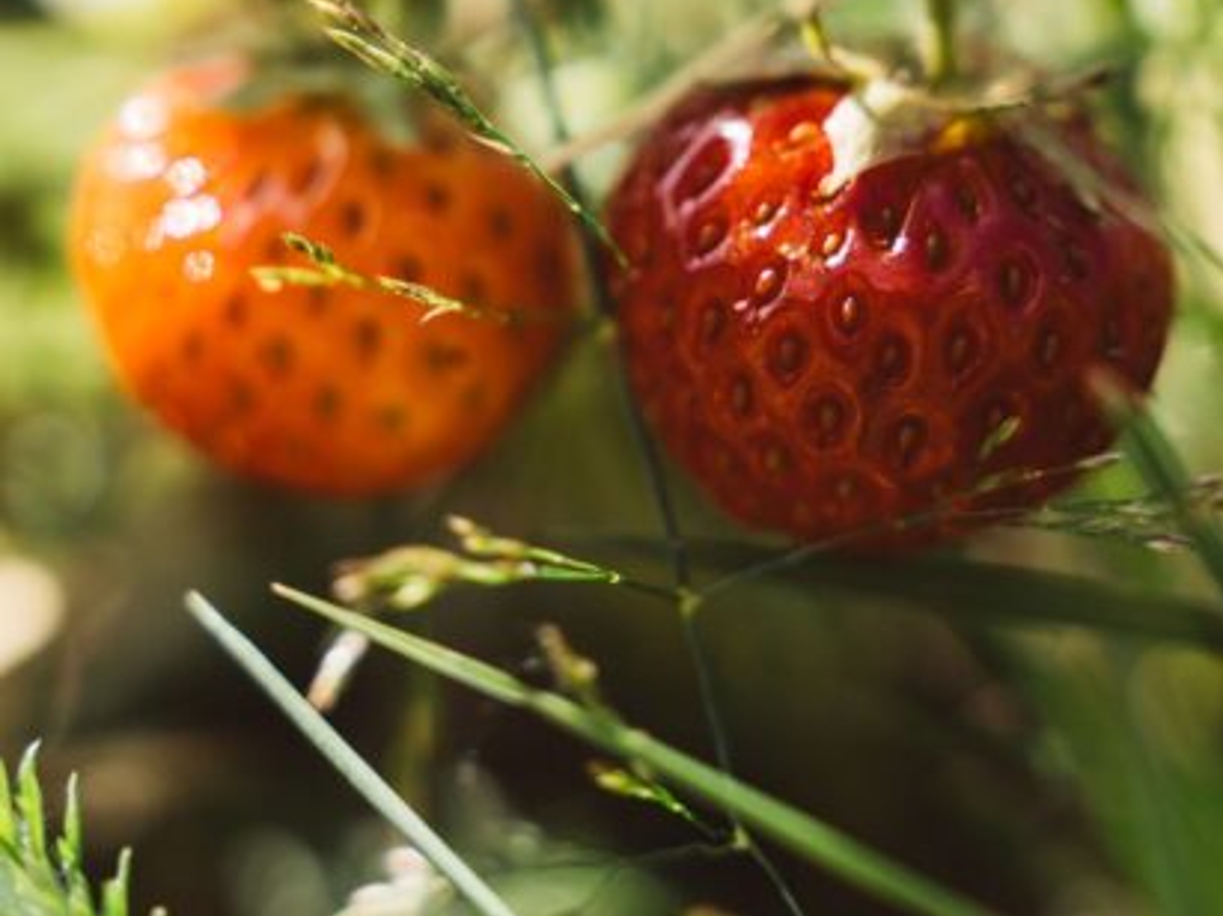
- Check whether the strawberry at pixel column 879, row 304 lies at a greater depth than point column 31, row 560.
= no
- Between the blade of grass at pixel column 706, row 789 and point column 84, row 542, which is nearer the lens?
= blade of grass at pixel column 706, row 789
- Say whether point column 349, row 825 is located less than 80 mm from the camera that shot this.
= no
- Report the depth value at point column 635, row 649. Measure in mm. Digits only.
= 160
